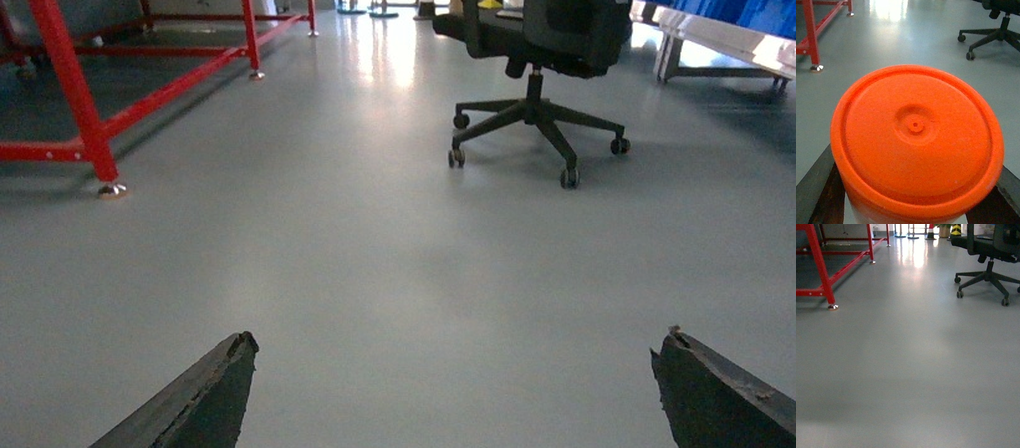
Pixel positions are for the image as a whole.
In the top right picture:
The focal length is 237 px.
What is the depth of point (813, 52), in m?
1.371
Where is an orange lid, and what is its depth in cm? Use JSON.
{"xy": [916, 140], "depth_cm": 6.4}
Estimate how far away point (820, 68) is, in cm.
143.7
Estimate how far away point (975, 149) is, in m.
0.063
